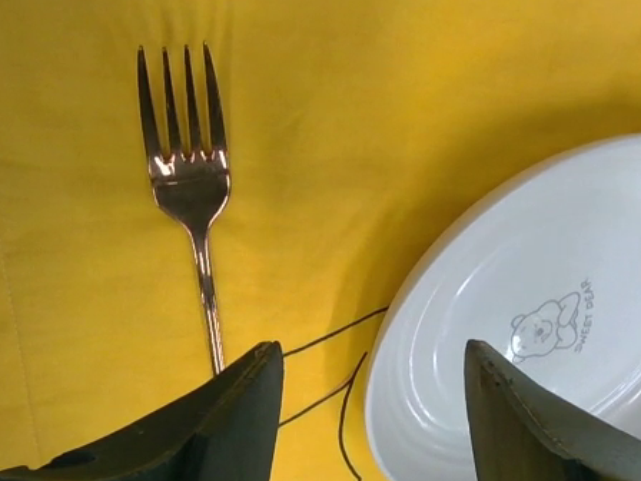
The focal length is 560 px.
### Is pixel (226, 298) less than 40 centimeters away from where the picture was taken?
yes

### What's the 3D distance the fork at (191, 182) to pixel (269, 415)?
roughly 8.0 centimeters

### Which of pixel (514, 413) and pixel (231, 175) is the camera farther from?
pixel (231, 175)

### What's the camera's distance to pixel (269, 415)?
roughly 12.8 centimeters

